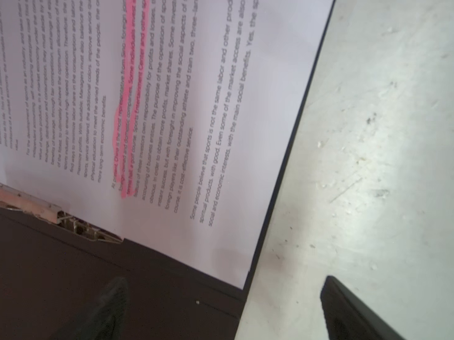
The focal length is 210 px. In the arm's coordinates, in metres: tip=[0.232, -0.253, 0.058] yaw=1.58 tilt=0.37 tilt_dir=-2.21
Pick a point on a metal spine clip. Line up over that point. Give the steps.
Metal spine clip: at (29, 205)
Going straight down, the gripper lands at: (239, 237)
Gap right in the image ≈ -0.186 m
Gap up in the image ≈ 0.002 m
Image right, in the arm's axes = (cos(yaw), sin(yaw)) = (cos(1.58), sin(1.58)) = (-0.009, 1.000)
Image up, in the arm's axes = (-sin(yaw), cos(yaw)) = (-1.000, -0.009)
Move = gap right × image right + gap up × image up = -0.186 × (-0.009, 1.000) + 0.002 × (-1.000, -0.009) = (0.000, -0.186) m
Goal = tip + move = (0.232, -0.253) + (0.000, -0.186) = (0.232, -0.439) m
Distance to move = √(0.000² + (-0.186)²) = 0.186 m
Lined up already (within 0.02 m)? 0.186 ≥ 0.02, so no
